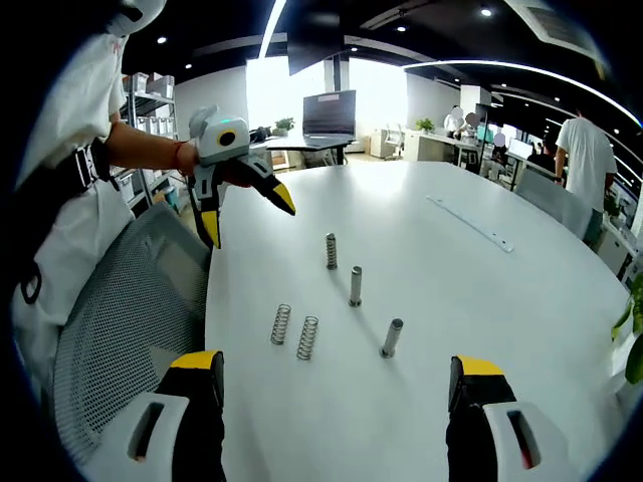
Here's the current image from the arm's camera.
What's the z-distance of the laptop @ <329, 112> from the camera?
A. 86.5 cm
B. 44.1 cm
A
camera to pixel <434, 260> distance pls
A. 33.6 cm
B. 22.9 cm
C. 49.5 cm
A
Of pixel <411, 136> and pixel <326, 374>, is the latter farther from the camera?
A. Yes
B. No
B
